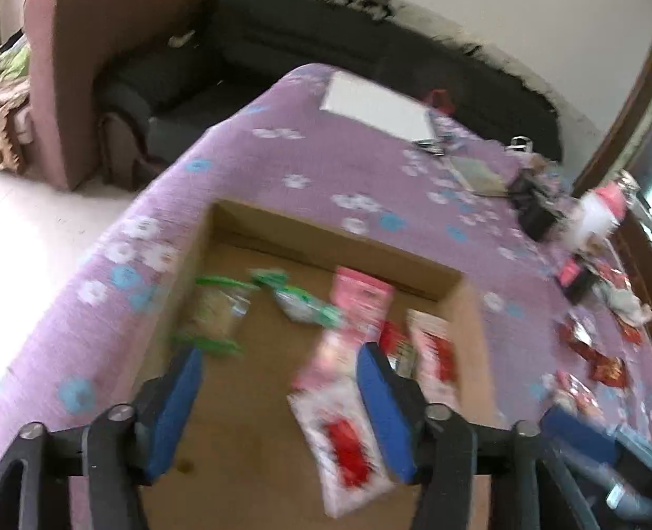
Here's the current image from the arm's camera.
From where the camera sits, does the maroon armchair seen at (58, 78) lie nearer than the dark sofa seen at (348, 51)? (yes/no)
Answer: yes
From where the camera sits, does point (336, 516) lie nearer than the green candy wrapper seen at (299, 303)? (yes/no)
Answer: yes
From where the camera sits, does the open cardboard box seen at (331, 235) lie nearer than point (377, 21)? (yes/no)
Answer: yes
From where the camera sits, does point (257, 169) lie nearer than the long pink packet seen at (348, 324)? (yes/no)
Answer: no
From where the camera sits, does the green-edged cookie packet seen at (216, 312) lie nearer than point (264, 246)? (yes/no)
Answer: yes
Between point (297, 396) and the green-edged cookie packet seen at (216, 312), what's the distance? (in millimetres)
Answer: 70
